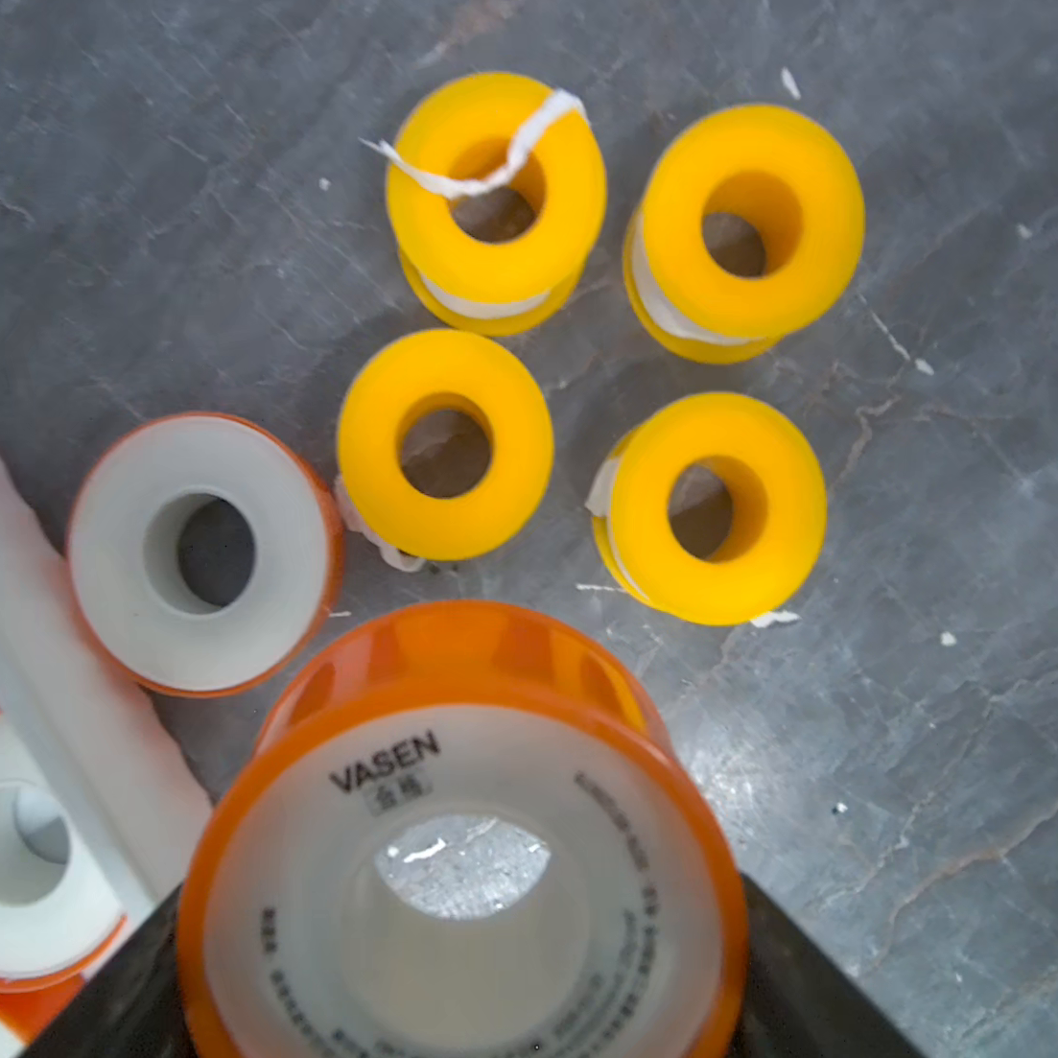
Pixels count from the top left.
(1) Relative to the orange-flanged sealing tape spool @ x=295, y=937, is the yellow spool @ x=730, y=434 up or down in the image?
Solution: up
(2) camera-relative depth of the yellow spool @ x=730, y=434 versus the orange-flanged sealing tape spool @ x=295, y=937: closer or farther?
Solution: farther
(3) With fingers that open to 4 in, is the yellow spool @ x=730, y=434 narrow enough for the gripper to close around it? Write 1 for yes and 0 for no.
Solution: 1
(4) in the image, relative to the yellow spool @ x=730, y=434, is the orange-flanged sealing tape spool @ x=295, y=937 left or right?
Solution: left
